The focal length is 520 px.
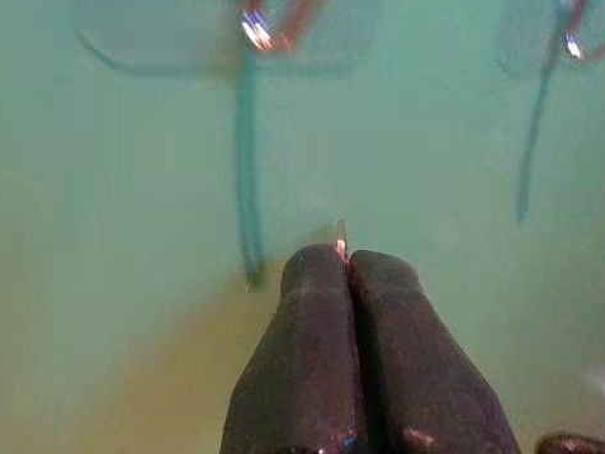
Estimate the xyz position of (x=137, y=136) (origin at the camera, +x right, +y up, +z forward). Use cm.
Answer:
(-2.5, 1.4, 7.7)

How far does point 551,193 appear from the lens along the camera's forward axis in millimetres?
160

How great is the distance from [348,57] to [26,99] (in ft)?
0.177

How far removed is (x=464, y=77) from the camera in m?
0.115

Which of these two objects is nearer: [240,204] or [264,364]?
[264,364]

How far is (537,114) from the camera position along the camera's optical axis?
13.7 centimetres

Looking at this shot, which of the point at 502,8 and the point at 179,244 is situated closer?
the point at 179,244

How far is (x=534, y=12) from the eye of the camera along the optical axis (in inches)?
4.68

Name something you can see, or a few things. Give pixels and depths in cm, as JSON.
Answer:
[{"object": "key", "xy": [341, 241], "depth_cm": 11.0}]

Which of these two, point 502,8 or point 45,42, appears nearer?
point 45,42

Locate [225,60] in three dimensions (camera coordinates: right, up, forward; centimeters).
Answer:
(-1.2, 2.6, 8.0)

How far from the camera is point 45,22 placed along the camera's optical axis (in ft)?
0.207

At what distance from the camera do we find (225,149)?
0.284 feet

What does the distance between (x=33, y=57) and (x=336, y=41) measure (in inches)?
1.93

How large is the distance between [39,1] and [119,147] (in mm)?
22

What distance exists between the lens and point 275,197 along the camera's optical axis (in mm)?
96

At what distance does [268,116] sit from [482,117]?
2.43 inches

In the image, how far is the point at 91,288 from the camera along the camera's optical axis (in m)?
0.083
